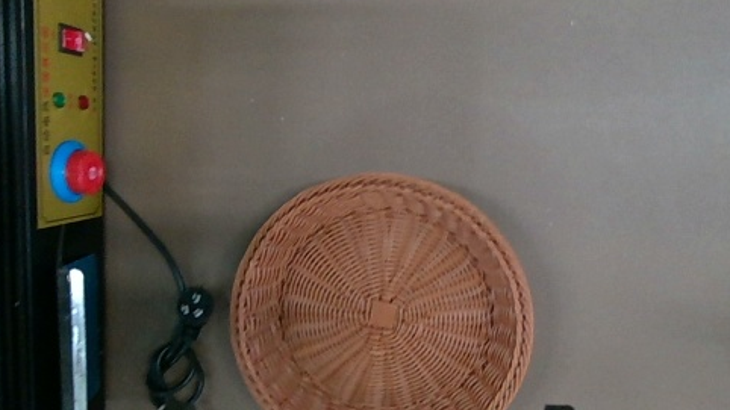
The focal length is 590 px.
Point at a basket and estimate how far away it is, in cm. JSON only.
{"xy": [382, 306], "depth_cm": 60.0}
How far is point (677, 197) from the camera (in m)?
0.584
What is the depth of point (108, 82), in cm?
60.1
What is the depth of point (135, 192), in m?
0.615
